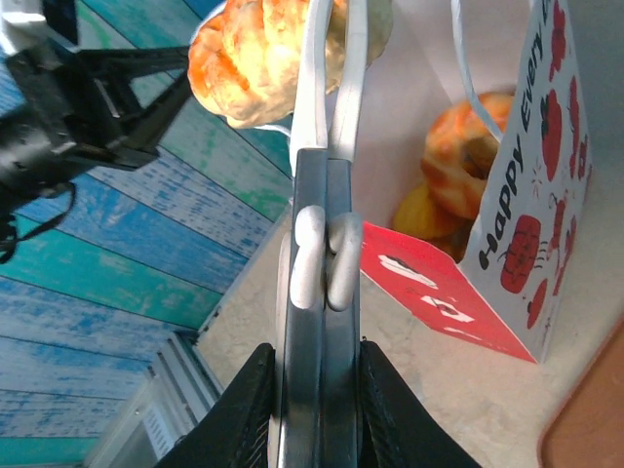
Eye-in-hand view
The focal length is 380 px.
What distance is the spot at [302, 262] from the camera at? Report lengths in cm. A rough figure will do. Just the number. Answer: 9
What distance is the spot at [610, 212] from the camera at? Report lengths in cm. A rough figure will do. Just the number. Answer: 36
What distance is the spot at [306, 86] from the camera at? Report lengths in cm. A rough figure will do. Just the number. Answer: 11
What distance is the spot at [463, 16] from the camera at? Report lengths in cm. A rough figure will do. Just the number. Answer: 28
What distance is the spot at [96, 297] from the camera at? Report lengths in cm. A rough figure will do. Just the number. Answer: 55
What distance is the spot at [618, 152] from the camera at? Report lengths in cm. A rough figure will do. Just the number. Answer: 38
